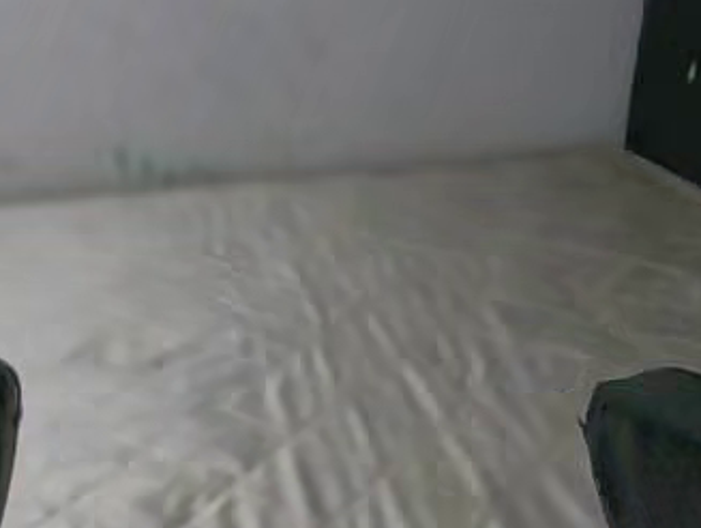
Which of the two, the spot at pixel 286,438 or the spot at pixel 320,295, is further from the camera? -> spot at pixel 320,295
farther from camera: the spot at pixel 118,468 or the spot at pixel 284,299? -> spot at pixel 284,299
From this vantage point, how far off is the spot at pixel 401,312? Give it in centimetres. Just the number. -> 103.0
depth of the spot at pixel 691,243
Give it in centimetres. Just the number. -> 121.9
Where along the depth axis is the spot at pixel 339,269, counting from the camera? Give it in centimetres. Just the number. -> 114.3
